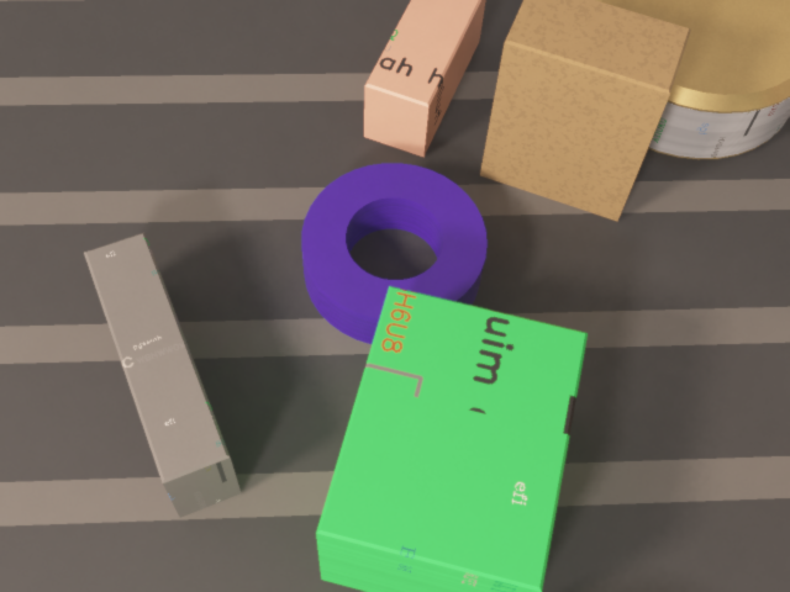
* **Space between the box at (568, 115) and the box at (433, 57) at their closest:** 22 millimeters
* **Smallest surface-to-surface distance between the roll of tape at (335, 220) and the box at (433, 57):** 18 millimeters
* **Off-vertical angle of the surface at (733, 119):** 0°
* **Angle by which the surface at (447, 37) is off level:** 0°
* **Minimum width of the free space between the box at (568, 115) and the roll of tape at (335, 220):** 20 millimeters
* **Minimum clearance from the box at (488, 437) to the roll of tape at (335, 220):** 5 millimeters
